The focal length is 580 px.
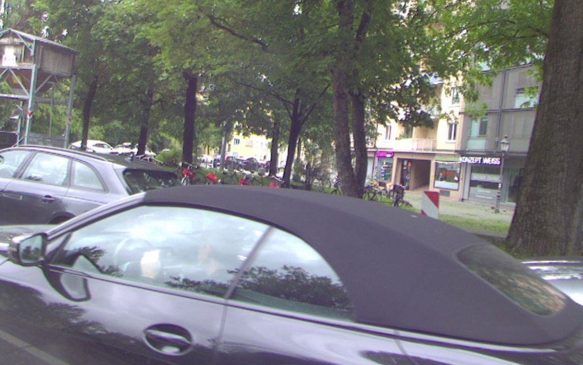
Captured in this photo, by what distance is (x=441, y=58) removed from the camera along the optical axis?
1336 centimetres

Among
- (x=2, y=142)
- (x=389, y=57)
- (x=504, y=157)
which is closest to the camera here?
(x=389, y=57)

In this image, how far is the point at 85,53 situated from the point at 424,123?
12.7m

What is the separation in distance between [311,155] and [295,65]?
65.7ft

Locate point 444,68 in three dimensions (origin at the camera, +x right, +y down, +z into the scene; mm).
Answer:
(3477, -2525, 13581)

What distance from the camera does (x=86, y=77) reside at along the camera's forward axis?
72.3 feet

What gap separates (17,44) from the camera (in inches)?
678

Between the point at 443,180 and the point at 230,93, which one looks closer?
the point at 230,93

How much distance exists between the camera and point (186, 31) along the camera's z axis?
12.4 meters

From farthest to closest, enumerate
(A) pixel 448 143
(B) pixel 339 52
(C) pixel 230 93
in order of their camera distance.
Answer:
1. (A) pixel 448 143
2. (C) pixel 230 93
3. (B) pixel 339 52

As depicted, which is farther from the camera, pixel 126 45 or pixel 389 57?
pixel 126 45

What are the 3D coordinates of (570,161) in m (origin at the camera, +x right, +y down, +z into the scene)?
(4.28, -0.31, 9.35)

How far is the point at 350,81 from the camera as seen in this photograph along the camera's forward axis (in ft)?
46.1

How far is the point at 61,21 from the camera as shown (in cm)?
1956

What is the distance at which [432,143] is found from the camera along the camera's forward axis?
47882 mm

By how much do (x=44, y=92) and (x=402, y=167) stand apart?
3903 cm

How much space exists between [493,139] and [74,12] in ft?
98.7

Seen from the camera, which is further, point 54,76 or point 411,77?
point 54,76

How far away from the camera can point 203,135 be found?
38447 millimetres

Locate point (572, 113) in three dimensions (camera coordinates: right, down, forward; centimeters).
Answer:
(434, -105, 941)

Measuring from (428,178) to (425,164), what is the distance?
1237 mm

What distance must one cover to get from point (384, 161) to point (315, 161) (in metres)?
26.0

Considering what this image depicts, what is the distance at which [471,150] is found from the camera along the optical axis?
138ft
